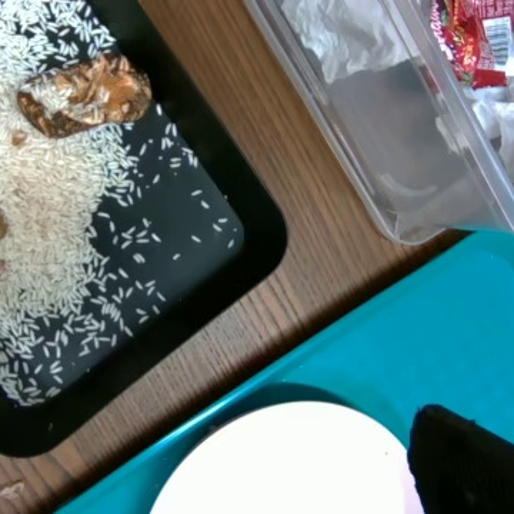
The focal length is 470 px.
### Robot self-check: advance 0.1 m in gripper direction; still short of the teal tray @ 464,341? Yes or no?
Yes.

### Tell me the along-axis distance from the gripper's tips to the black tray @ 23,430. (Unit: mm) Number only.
107

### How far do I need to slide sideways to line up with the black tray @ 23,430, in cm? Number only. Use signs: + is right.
-8.7

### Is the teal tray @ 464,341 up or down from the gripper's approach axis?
down

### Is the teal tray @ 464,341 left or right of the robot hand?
right

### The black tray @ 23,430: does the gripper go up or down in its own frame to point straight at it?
down

